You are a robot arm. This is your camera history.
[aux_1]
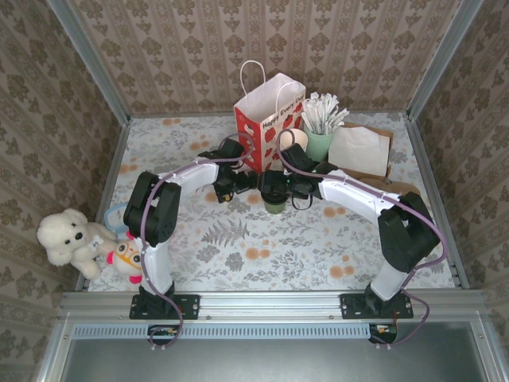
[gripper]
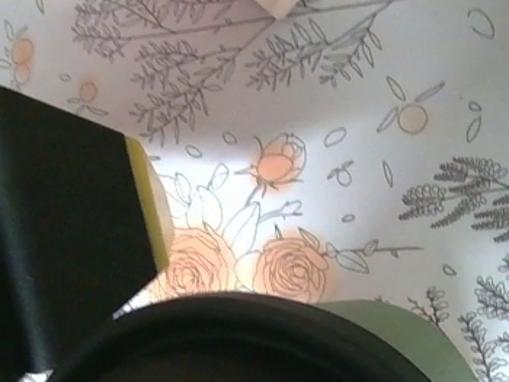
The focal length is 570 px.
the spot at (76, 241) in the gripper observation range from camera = 13 cm
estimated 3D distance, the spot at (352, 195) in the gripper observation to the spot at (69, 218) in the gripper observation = 10 cm
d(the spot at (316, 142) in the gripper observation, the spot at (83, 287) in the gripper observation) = 10 cm
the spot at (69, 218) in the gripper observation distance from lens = 13 cm
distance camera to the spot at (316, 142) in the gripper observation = 20 cm
